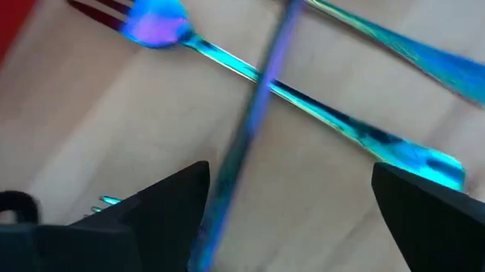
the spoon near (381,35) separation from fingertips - 78 millimeters
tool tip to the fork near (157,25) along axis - 29 millimeters
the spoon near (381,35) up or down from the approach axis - Up
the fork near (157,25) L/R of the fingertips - Left
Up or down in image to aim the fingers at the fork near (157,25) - Up
